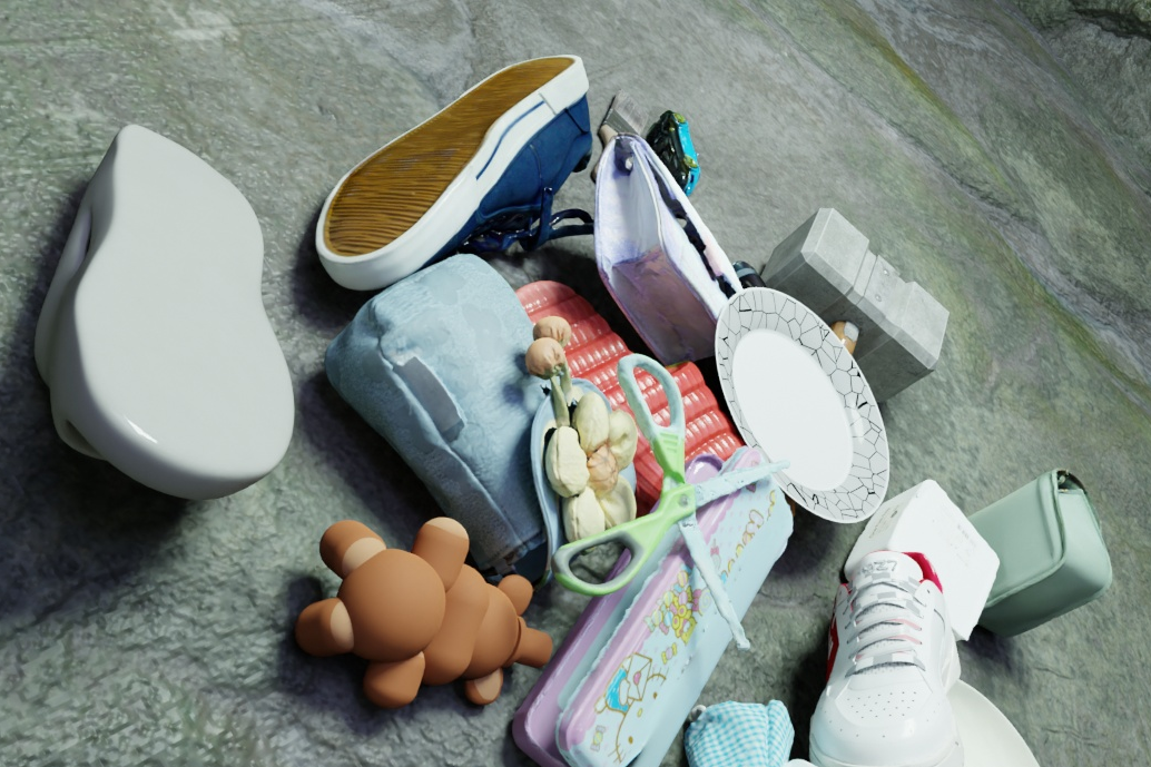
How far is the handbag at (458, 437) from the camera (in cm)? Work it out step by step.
Opposite edges: (366, 302), (563, 544)
Real size across the line of sight ≈ 17.7 cm
Size in pixels = sqrt((563 - 366)^2 + (544 - 302)^2) = 312 px
Focal length ≈ 1020 px
Depth = focal length * real size / size in pixels = 1020 * 17.7 / 312 = 57.9 cm
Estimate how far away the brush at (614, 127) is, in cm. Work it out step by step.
Opposite edges: (628, 95), (594, 182)
Real size across the line of sight ≈ 8.5 cm
Size in pixels = sqrt((628 - 594)^2 + (182 - 95)^2) = 93 px
Depth = focal length * real size / size in pixels = 1020 * 8.5 / 93 = 93.2 cm
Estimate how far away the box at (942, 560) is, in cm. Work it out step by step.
Opposite edges: (868, 521), (991, 590)
Real size across the line of sight ≈ 11.2 cm
Size in pixels = sqrt((991 - 868)^2 + (590 - 521)^2) = 141 px
Depth = focal length * real size / size in pixels = 1020 * 11.2 / 141 = 81.0 cm
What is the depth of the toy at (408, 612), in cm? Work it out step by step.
Opposite edges: (295, 638), (551, 639)
Real size across the line of sight ≈ 13.0 cm
Size in pixels = sqrt((551 - 295)^2 + (639 - 638)^2) = 256 px
Depth = focal length * real size / size in pixels = 1020 * 13.0 / 256 = 51.8 cm
